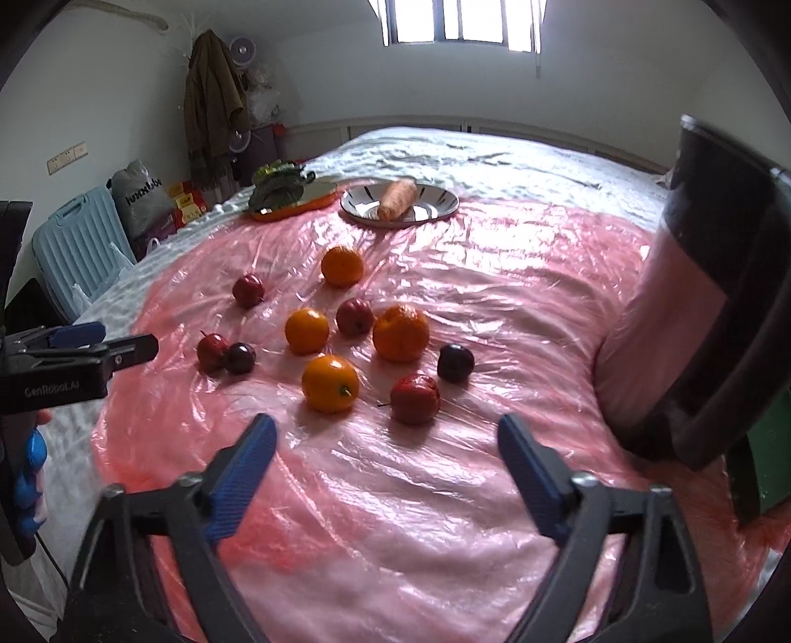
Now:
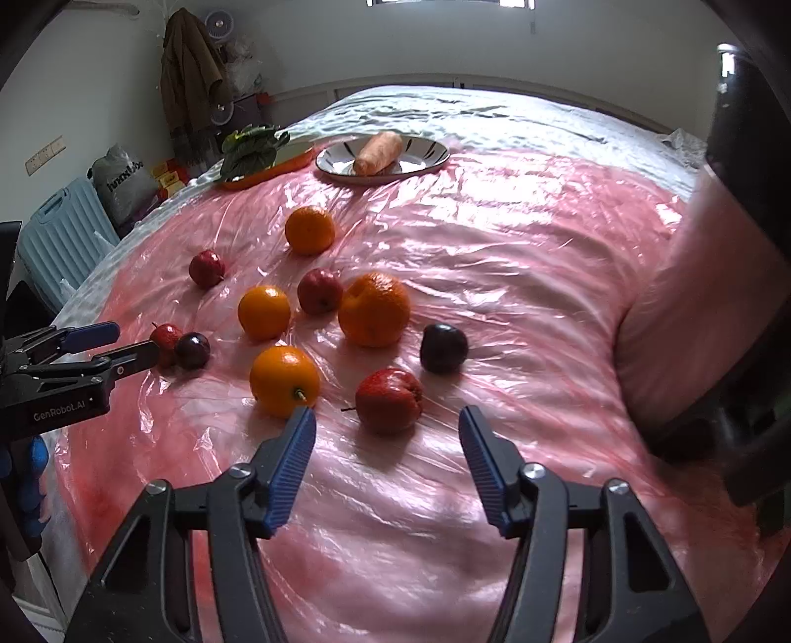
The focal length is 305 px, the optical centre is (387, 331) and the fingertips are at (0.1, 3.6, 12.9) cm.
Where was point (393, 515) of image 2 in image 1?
[421, 479]
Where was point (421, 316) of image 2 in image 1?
[436, 340]
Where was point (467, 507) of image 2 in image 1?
[476, 473]
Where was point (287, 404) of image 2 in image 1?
[335, 400]
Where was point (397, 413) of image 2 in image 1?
[422, 406]
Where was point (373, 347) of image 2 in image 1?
[398, 362]
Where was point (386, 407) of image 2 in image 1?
[414, 401]
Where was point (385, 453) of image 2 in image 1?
[412, 437]
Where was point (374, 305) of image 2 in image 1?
[404, 328]
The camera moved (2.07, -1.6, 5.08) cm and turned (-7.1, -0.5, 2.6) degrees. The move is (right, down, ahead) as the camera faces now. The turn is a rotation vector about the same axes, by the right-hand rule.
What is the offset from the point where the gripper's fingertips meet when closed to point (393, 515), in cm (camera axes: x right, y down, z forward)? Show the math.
In image 1: (421, 479)
Lens distortion: too large to triangulate
Estimated depth ≈ 11.2 cm
Right of the camera ≈ 0.3 cm
Down from the camera ≈ 7.7 cm
Offset = (right, down, depth) − fingertips = (0.3, 7.7, 11.2) − (0.1, 3.6, 12.9) = (0.2, 4.1, -1.7) cm
Between the fingers? no
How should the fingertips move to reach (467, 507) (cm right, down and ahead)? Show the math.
In image 1: (476, 473)
Lens distortion: too large to triangulate
Estimated depth ≈ 11.2 cm
Right of the camera ≈ 3.5 cm
Down from the camera ≈ 7.6 cm
Offset = (right, down, depth) − fingertips = (3.5, 7.6, 11.2) − (0.1, 3.6, 12.9) = (3.4, 4.0, -1.7) cm
Between the fingers? no
